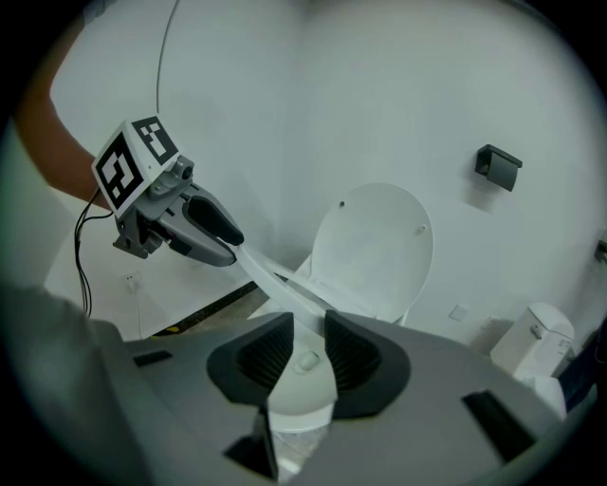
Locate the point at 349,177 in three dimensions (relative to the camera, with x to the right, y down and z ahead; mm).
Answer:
(219, -326, 672)

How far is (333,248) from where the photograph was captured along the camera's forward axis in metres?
0.490

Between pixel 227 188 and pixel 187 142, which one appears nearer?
pixel 187 142

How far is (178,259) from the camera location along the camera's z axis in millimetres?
525

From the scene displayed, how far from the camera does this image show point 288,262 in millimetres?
1126

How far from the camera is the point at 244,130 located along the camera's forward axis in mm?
587

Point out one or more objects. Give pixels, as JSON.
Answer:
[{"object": "seat", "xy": [274, 280]}]

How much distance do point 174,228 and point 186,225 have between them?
1.6 centimetres

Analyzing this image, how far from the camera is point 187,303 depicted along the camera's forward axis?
581mm

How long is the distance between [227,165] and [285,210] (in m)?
0.475

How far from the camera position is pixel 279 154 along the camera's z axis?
2.721 ft

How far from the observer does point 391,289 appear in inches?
14.46

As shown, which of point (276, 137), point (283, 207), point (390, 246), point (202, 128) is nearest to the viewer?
point (390, 246)

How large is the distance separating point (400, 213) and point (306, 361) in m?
0.641

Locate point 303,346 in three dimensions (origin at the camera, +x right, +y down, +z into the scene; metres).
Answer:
(-0.014, 0.450, 0.533)

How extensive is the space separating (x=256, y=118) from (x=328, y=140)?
411 mm

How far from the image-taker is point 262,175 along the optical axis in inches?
31.22

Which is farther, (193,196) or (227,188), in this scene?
(227,188)
